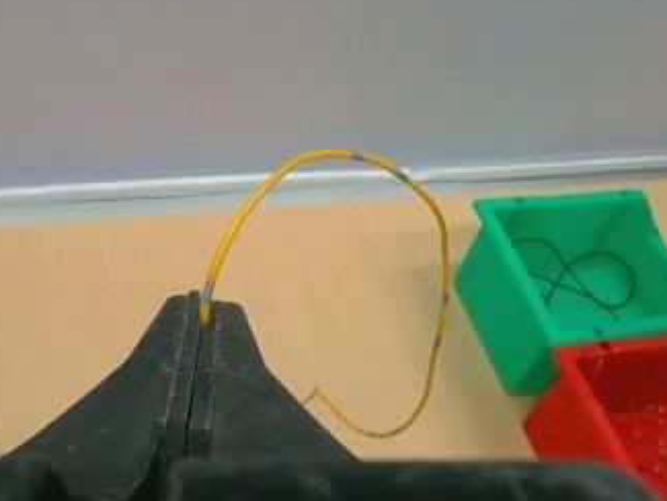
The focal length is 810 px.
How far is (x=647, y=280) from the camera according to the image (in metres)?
0.635

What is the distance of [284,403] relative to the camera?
95 millimetres

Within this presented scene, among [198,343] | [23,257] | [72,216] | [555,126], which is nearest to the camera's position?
[198,343]

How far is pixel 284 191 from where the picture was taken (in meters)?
0.642

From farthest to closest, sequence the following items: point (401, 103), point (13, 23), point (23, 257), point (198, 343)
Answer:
1. point (401, 103)
2. point (23, 257)
3. point (13, 23)
4. point (198, 343)

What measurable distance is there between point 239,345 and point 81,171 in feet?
1.651

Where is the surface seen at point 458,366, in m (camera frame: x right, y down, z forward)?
(0.084, 0.079, 0.564)

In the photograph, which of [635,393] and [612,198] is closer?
[635,393]

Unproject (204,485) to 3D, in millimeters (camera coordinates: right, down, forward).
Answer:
(-6, 11, 37)

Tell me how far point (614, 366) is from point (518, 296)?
6.9cm

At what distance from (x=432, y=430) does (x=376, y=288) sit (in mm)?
114

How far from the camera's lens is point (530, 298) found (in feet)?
1.679

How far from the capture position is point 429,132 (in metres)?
0.669

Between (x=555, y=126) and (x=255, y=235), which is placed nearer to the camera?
(x=255, y=235)

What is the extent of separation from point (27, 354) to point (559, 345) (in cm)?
32.3

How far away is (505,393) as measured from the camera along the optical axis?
559mm

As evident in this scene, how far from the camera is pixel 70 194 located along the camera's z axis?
583mm

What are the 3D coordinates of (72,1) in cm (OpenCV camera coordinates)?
(-15.9, -15.2, 47.1)

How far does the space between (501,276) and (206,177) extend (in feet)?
0.774

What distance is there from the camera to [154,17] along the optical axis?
19.69 inches

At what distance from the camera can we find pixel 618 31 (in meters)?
0.642

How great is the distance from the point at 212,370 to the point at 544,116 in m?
0.635

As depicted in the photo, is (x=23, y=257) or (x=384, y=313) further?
(x=384, y=313)
